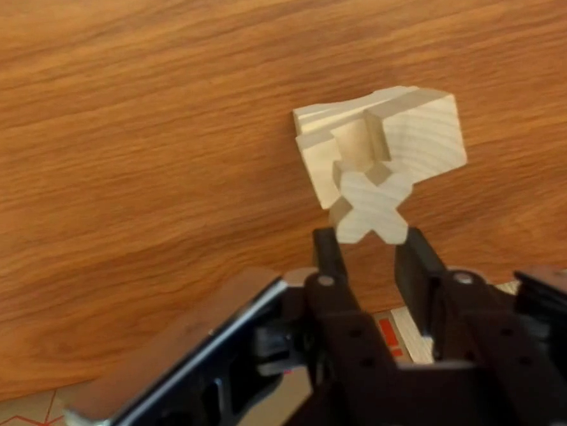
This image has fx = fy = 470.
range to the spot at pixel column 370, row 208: 0.16 m
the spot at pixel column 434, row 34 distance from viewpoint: 0.26 m
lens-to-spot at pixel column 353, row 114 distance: 0.23 m
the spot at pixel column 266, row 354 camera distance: 0.12 m
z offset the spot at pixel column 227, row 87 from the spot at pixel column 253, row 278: 0.14 m
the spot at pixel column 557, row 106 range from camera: 0.28 m
